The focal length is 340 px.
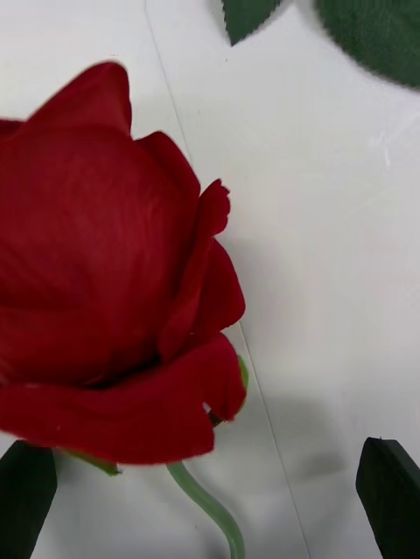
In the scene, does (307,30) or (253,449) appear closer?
(253,449)

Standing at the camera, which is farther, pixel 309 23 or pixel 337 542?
pixel 309 23

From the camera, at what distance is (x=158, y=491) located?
108 millimetres

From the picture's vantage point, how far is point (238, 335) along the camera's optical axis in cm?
11.6

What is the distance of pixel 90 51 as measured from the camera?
0.417ft

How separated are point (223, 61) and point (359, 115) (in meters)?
0.06

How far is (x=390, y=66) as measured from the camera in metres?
0.13

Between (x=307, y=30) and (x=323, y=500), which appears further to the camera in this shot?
(x=307, y=30)

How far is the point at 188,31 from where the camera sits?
131 millimetres

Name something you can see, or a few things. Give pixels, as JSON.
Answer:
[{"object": "rose", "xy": [113, 279]}]

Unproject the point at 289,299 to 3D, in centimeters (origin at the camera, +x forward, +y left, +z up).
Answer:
(11.9, -2.8, -0.7)

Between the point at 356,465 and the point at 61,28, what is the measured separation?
0.621 ft

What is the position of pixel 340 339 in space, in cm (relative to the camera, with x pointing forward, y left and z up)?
(11.9, -4.6, -2.1)

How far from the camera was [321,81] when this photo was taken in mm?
132

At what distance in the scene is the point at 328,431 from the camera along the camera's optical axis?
0.11 m

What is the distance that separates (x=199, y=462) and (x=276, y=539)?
0.113ft

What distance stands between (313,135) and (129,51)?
7.6cm

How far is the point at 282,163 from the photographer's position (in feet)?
0.41
